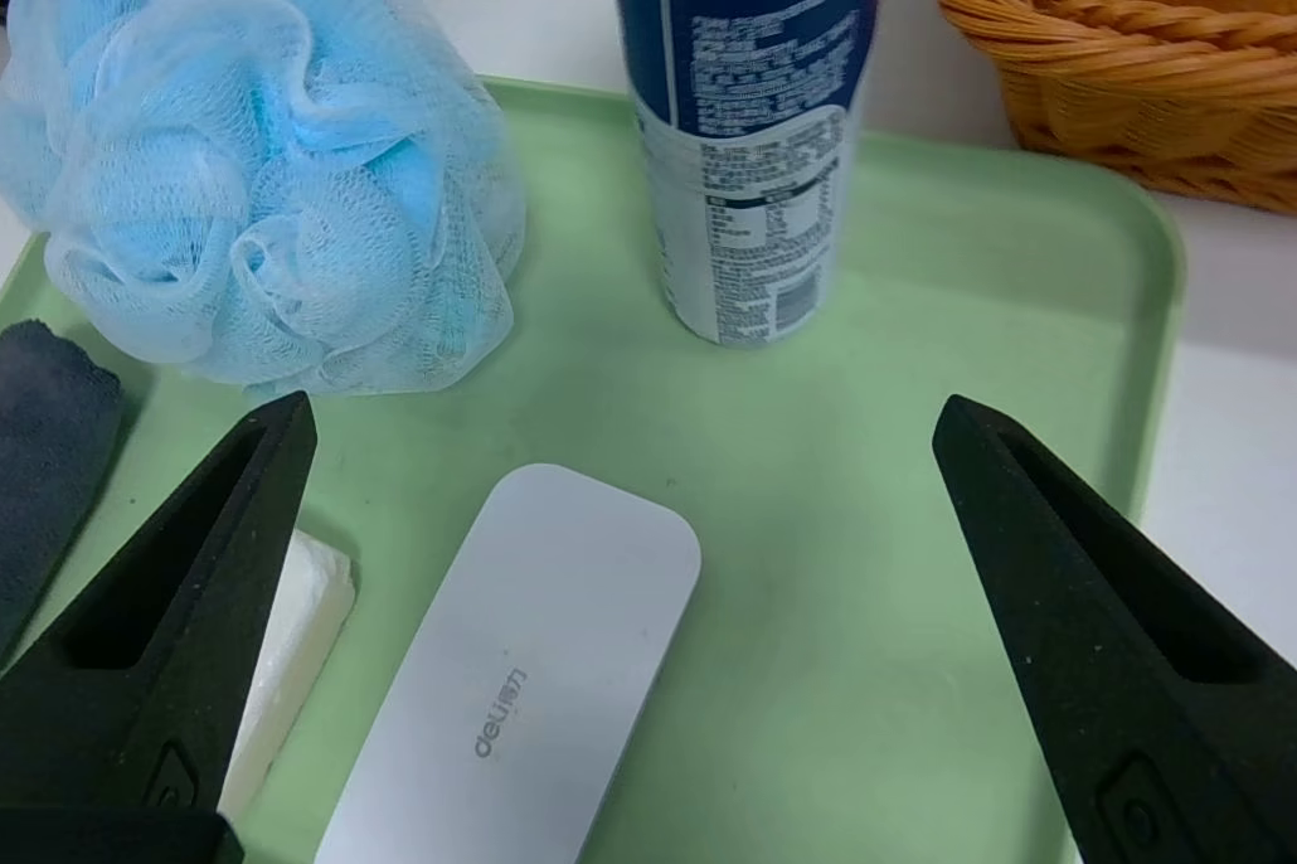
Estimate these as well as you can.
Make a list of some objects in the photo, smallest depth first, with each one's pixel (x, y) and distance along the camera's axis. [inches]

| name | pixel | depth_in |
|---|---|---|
| blue and white can | [747, 115] | 5.9 |
| white soap bar | [315, 593] | 9.1 |

